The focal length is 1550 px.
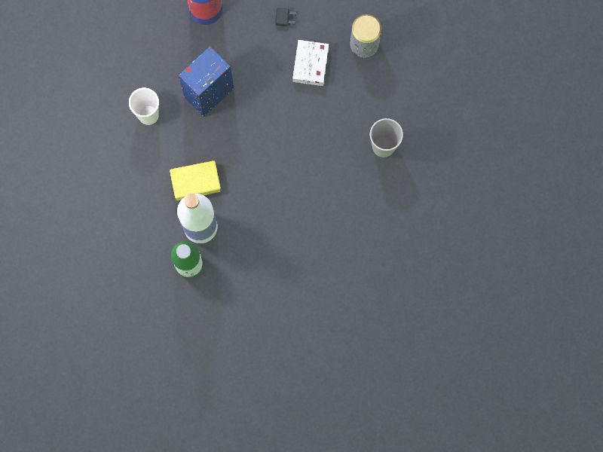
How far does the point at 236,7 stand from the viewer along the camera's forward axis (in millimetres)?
3563

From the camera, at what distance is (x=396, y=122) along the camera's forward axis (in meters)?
3.40

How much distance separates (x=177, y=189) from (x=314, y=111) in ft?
1.19

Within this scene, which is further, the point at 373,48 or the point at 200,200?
the point at 373,48

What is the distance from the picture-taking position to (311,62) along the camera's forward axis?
3509 mm

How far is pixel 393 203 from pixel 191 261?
492mm

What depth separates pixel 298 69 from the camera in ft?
11.50

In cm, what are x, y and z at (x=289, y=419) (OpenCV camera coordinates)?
(-2.7, 42.6, 339.1)

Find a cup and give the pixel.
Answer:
(385, 136)

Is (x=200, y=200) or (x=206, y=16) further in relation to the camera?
(x=206, y=16)

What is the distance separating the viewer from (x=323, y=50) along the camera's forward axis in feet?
11.53

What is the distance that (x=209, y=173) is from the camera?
135.92 inches

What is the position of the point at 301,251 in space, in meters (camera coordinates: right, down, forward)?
(-0.001, 0.058, 3.459)

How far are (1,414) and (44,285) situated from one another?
29.9 cm

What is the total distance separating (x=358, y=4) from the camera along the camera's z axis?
11.696 feet

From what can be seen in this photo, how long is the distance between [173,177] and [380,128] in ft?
1.55

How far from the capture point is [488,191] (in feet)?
11.44
